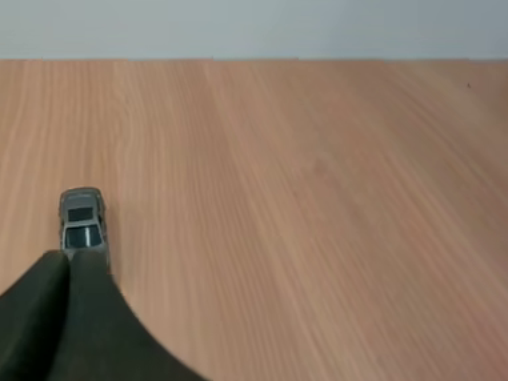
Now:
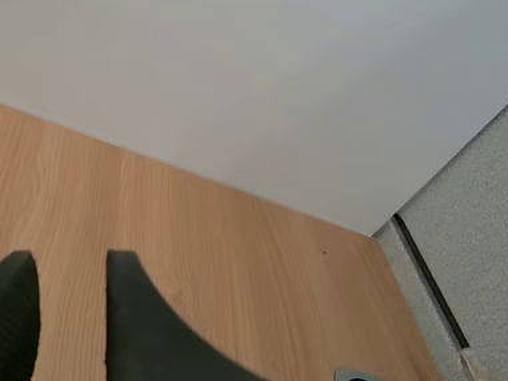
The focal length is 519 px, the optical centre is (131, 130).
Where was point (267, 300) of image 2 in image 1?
[424, 143]
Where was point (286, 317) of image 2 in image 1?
[454, 153]
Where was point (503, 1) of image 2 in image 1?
out of view
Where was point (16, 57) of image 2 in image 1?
[57, 2]
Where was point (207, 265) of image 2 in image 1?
[339, 131]
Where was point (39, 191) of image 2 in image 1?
[128, 116]
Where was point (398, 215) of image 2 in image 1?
out of view
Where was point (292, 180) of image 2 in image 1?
[397, 25]
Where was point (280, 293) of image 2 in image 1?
[436, 134]
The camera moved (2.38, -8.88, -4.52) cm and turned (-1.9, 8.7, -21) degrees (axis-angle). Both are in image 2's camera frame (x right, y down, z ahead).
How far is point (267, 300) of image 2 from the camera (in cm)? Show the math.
In image 1: (424, 143)
Lens distortion: small
Corrected for the turn = (424, 143) rotated by (1.9, -8.7, 21) degrees = (310, 209)
Parallax in y = 209 − 300 = -91 px
Pixels from centre = 209 − 130 = 79 px
Depth = (focal length × move down − pixels from centre × move ahead) / parallax = (519 × (-8.88) − 79 × (-4.52)) / (-91) = (-4608.72 − (-357.08)) / (-91) = -4251.64 / (-91) = 46.7 cm
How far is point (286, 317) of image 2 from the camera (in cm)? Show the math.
In image 1: (454, 153)
Lens distortion: small
Corrected for the turn = (454, 153) rotated by (1.9, -8.7, 21) degrees = (330, 227)
Parallax in y = 227 − 317 = -90 px
Pixels from centre = 227 − 130 = 97 px
Depth = (focal length × move down − pixels from centre × move ahead) / parallax = (519 × (-8.88) − 97 × (-4.52)) / (-90) = (-4608.72 − (-438.44)) / (-90) = -4170.28 / (-90) = 46.3 cm
